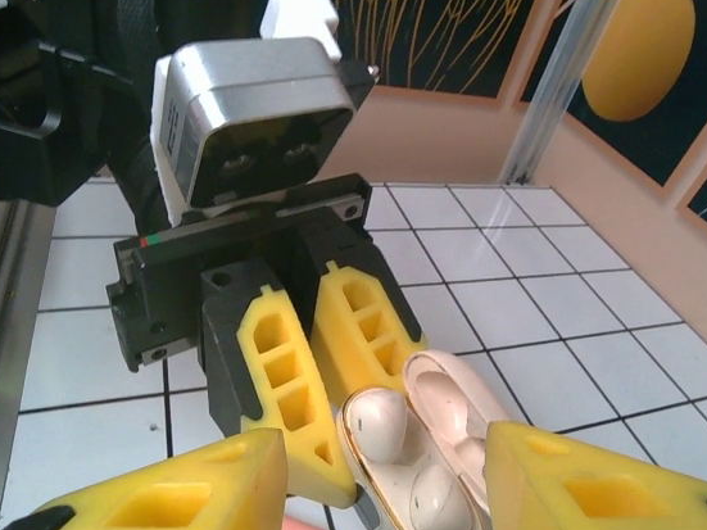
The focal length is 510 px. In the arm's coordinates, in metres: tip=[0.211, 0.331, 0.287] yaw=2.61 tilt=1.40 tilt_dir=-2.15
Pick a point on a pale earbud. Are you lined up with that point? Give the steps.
Pale earbud: at (440, 510)
Where the gripper would land if lowered straight down: below the image
Gap right in the image: about 0.022 m
Gap up in the image: about 0.007 m
Image right, in the arm's axes = (cos(yaw), sin(yaw)) = (cos(2.61), sin(2.61)) = (-0.862, 0.507)
Image up, in the arm's axes = (-sin(yaw), cos(yaw)) = (-0.507, -0.862)
Move = gap right * image right + gap up * image up = 0.022 * (-0.862, 0.507) + 0.007 * (-0.507, -0.862) = (-0.023, 0.005) m
Goal = tip + move = (0.211, 0.331) + (-0.023, 0.005) = (0.188, 0.336) m
Length of the move = sqrt((-0.023)^2 + 0.005^2) = 0.024 m
Lined up (within 0.02 m)? 0.024 >= 0.02, so no
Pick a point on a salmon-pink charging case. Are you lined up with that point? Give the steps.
Salmon-pink charging case: at (452, 406)
Where the gripper would land if lowered straight down: below the image
Gap right in the image: about 0.029 m
Gap up in the image: about 0.039 m
Image right, in the arm's axes = (cos(yaw), sin(yaw)) = (cos(2.61), sin(2.61)) = (-0.862, 0.507)
Image up, in the arm's axes = (-sin(yaw), cos(yaw)) = (-0.507, -0.862)
Move = gap right * image right + gap up * image up = 0.029 * (-0.862, 0.507) + 0.039 * (-0.507, -0.862) = (-0.045, -0.019) m
Goal = tip + move = (0.211, 0.331) + (-0.045, -0.019) = (0.166, 0.312) m
Length of the move = sqrt((-0.045)^2 + (-0.019)^2) = 0.049 m
Lined up (within 0.02 m)? 0.049 >= 0.02, so no
